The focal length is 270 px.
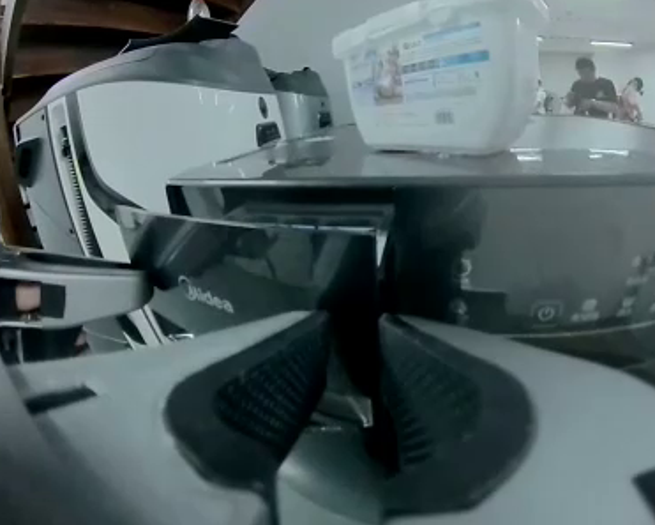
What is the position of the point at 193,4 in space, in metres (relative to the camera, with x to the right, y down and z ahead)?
(-0.403, -0.662, 0.478)

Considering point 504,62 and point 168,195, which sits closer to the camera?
point 504,62

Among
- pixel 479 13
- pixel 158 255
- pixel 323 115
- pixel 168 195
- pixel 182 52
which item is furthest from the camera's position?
pixel 323 115

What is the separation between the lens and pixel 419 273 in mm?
145

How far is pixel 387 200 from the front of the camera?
5.28 inches

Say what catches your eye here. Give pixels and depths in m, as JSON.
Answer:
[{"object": "washing machine", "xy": [599, 250], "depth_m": 0.097}]

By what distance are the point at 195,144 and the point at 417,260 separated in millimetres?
425

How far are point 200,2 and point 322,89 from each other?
66.2cm

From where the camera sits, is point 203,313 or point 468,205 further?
point 203,313

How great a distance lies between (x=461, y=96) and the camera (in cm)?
11.9

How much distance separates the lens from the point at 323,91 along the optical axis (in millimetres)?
1053

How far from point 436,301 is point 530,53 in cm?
15.4

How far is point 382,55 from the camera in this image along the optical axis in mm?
147

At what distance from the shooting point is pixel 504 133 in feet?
0.404

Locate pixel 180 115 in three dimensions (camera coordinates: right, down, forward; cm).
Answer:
(-25.0, -22.5, 37.1)

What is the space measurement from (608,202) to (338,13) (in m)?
1.582

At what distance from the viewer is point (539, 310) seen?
0.409 feet

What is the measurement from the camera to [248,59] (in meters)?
0.478
